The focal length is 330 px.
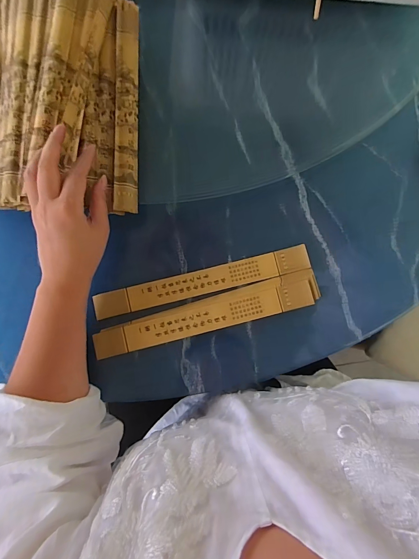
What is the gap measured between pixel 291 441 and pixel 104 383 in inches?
8.88

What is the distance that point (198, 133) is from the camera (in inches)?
17.09

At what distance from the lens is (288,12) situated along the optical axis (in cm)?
44.5

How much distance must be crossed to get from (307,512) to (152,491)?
0.121 metres

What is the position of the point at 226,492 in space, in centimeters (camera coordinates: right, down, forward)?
(1.3, 16.8, 25.5)

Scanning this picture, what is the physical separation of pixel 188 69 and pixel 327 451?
473 mm

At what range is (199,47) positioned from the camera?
444mm

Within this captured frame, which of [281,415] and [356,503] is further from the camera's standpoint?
[281,415]

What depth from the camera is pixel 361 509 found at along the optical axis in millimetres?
209

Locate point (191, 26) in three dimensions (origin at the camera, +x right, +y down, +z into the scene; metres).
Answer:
(-0.025, -0.345, 0.447)

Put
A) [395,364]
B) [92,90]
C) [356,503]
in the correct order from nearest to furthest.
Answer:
[356,503] → [92,90] → [395,364]

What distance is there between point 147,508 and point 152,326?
0.607 ft

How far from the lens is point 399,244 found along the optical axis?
0.425 metres

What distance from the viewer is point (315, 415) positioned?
28.8cm

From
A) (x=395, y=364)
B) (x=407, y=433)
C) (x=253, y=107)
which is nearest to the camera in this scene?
(x=407, y=433)

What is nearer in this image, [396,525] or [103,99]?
[396,525]

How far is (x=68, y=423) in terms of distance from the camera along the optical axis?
0.327 metres

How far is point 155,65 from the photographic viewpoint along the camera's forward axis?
43.9 centimetres

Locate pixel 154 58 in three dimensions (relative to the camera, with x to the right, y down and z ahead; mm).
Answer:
(-75, -298, 440)

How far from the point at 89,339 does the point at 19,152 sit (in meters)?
0.223

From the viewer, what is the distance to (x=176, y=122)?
0.433 m

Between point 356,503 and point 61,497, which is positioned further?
point 61,497

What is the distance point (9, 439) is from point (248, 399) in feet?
0.798
